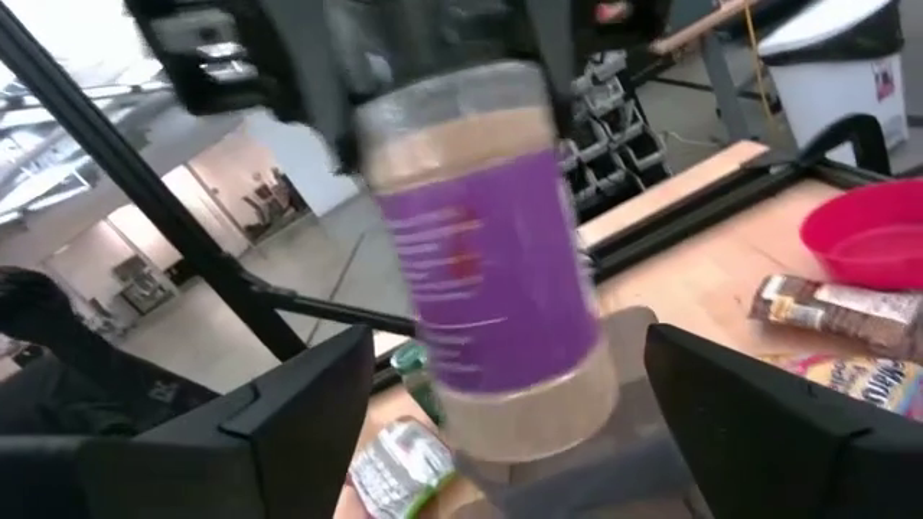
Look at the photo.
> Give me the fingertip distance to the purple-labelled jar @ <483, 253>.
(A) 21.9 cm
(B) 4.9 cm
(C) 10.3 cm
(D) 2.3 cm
(D) 2.3 cm
